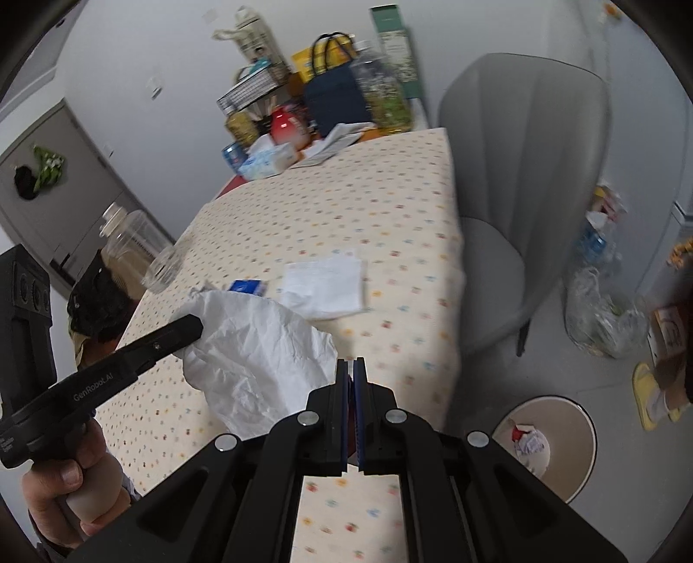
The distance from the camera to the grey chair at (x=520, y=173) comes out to 446 mm.
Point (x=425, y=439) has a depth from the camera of 66 mm.
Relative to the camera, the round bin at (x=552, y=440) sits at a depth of 432 mm.
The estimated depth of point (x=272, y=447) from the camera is 64 mm.
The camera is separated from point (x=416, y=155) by 402 mm.
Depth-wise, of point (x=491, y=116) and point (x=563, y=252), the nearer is point (x=563, y=252).
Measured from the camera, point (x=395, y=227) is 308 mm away.
